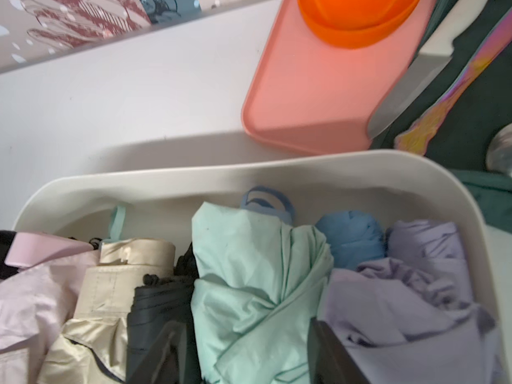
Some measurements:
Depth-wise, along the approach, the mint umbrella seen at (253, 274) lies in front of the fingers by 5.1cm.
Distance from the fingertips to the storage box seen at (232, 176): 13.5cm.
The horizontal offset in the image from the tool tip to the mint umbrella seen at (253, 274) is 0.5cm to the right.
